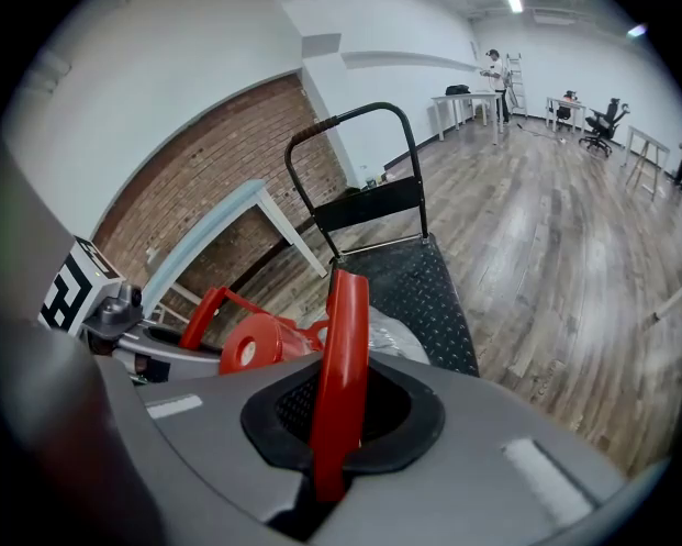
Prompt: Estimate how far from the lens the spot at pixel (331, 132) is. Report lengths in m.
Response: 1.286

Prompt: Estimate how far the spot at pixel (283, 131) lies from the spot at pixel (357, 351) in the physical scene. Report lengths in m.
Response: 1.736

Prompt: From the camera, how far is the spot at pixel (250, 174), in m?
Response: 1.177

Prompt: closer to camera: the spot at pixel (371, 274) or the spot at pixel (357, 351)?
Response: spot at pixel (357, 351)

